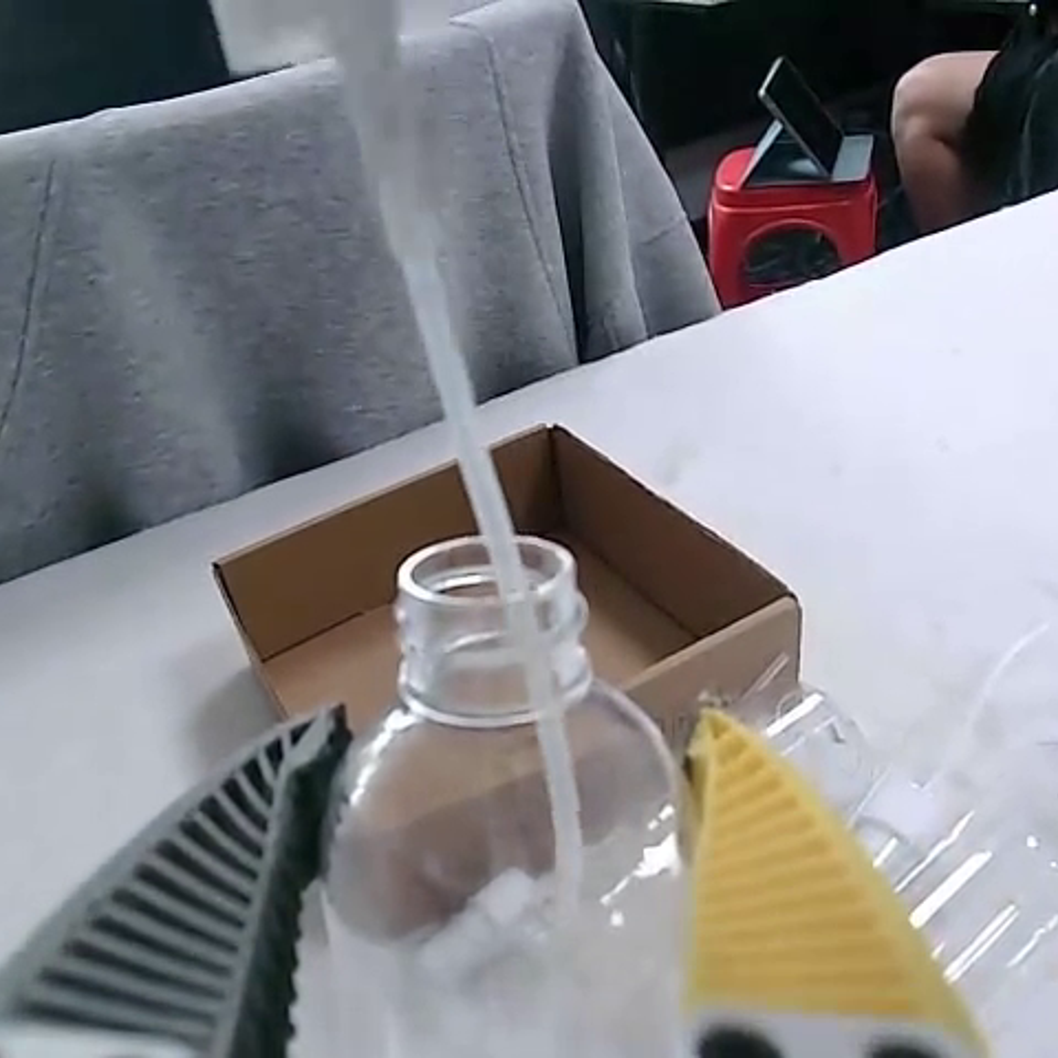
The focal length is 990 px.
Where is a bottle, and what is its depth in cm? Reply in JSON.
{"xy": [461, 957], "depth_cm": 10.9}
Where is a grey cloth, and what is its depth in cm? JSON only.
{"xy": [31, 347], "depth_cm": 51.2}
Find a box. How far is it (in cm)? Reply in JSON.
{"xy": [693, 618], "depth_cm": 39.5}
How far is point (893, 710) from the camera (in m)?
0.34
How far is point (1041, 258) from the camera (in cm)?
59.7
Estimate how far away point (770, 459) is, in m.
0.49
